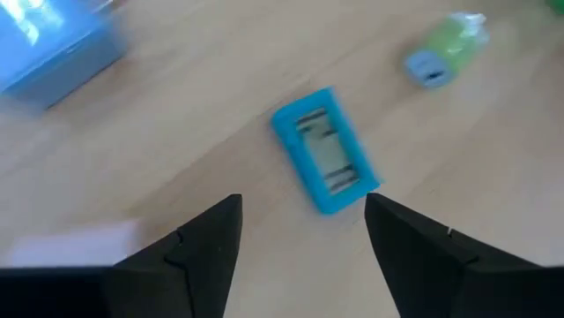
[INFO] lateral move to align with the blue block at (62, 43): Left 0.10 m.
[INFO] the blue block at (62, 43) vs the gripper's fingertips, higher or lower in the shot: Higher.
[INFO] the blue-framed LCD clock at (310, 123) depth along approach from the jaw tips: 0.06 m.
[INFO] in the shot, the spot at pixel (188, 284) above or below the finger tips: Below.
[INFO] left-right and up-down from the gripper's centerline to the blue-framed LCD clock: Right 0.01 m, up 0.02 m.
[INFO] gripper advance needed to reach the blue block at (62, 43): 0.03 m.
